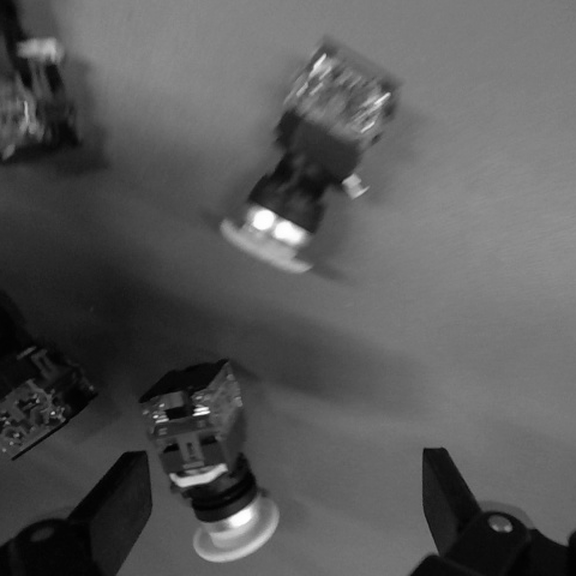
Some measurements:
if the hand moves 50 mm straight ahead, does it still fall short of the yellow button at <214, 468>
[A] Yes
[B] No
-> B
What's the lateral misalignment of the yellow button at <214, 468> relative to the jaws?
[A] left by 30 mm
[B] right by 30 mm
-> A
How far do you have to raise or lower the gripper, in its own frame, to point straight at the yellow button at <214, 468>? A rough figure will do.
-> down by 15 mm
